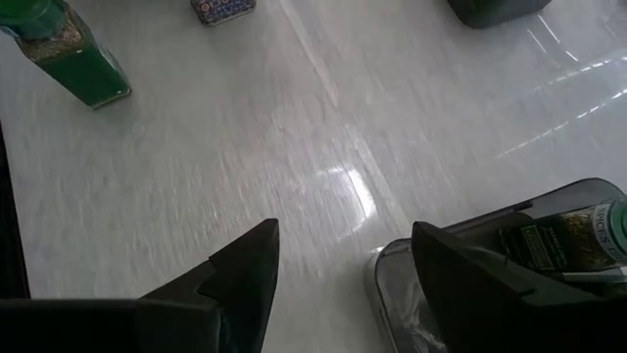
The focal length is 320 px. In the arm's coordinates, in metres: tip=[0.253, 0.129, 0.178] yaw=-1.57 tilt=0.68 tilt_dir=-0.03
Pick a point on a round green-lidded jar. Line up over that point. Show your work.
Round green-lidded jar: at (31, 18)
Where the gripper would land: (324, 263)
Offset right in the image ≈ -0.212 m
Offset up in the image ≈ 0.158 m
Image right, in the arm's axes = (cos(yaw), sin(yaw)) = (cos(-1.57), sin(-1.57)) = (0.001, -1.000)
Image up, in the arm's axes = (-sin(yaw), cos(yaw)) = (1.000, 0.001)
Move = offset right · image right + offset up · image up = -0.212 · (0.001, -1.000) + 0.158 · (1.000, 0.001) = (0.158, 0.212) m
New position = tip + move = (0.253, 0.129) + (0.158, 0.212) = (0.411, 0.341) m
Distance to move = √(0.158² + 0.212²) = 0.264 m
Lined up to begin with (within 0.02 m)? 0.264 ≥ 0.02, so no
